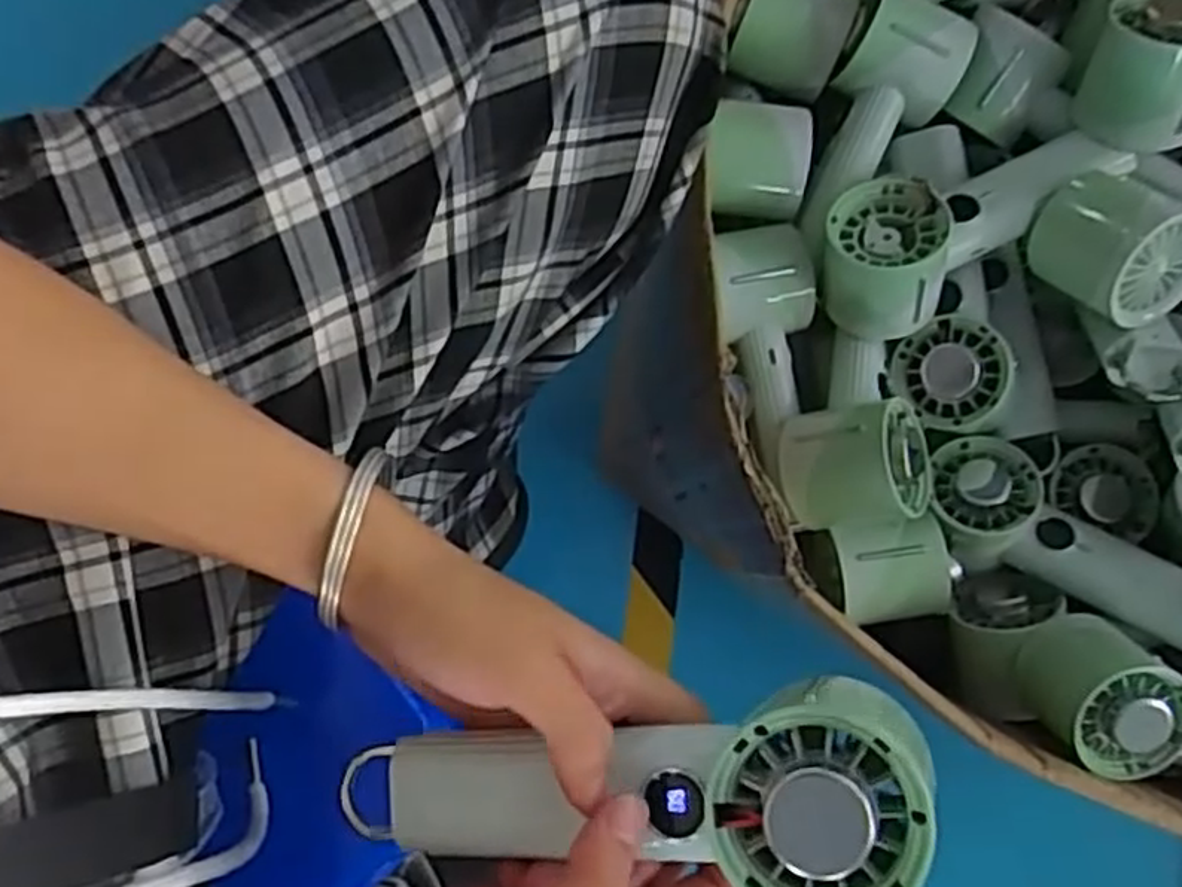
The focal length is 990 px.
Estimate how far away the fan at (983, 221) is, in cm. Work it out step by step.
Edges: (828, 316), (1077, 131)
Real size ≈ 16.9 cm
Size in the image = √((1077 - 828)² + (316 - 131)²) = 310 px
Depth = focal length × real size / size in the image = 990 × 16.9 / 310 = 54.0 cm
